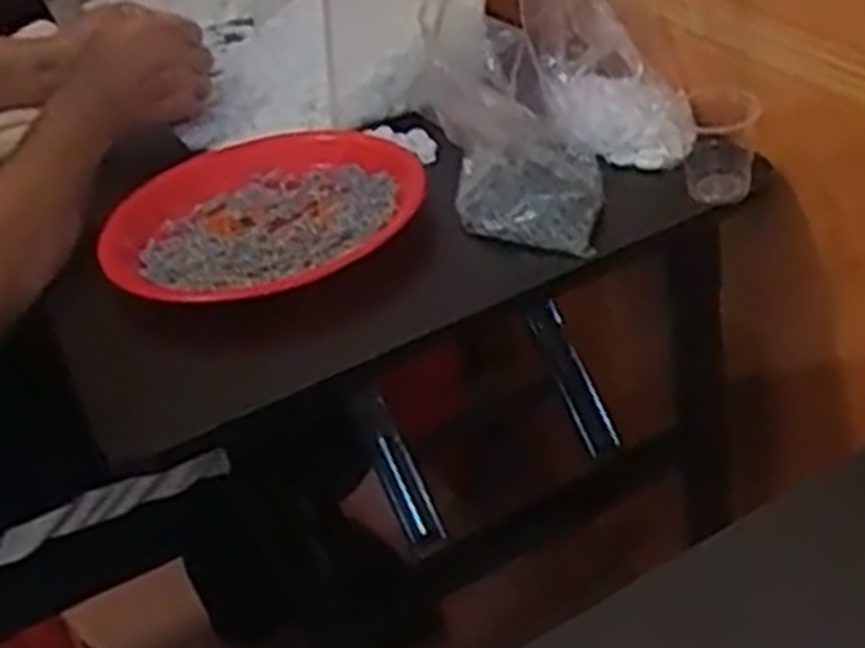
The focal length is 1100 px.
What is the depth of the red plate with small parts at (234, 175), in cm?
85.1
